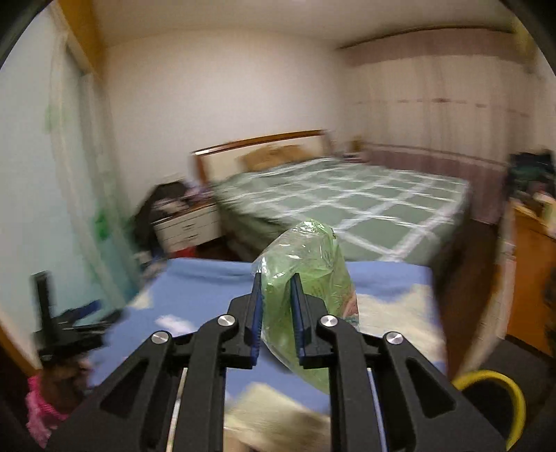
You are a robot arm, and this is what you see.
* **larger camera distance point (345, 101) or point (314, 164):** point (345, 101)
* **point (365, 144) depth:** 2.98 m
* **depth of point (454, 201):** 1.05 m
